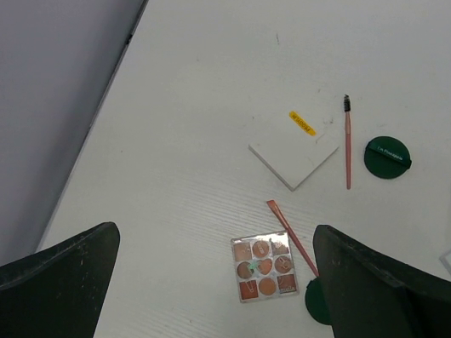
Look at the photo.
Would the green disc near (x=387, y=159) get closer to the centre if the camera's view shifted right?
yes
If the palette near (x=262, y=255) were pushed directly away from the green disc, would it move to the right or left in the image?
left
